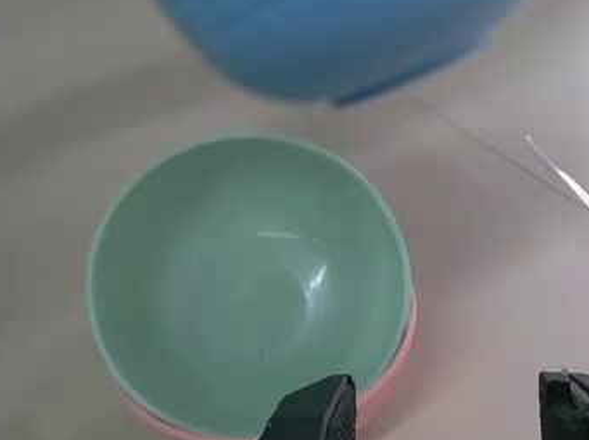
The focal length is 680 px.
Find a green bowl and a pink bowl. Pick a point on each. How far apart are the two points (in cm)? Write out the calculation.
Green bowl: pixel (251, 270), depth: about 30.2 cm
Pink bowl: pixel (156, 423), depth: about 25.4 cm
Offset across the image: about 6.7 cm
Depth offset = 30.2 - 25.4 = 4.8 cm
Straight-line distance = sqrt(offset across the image^2 + depth offset^2) = sqrt(6.7^2 + 4.8^2) = 8.2 cm
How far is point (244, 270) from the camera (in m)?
0.301
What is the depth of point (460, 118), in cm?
46.8
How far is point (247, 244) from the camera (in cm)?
30.1
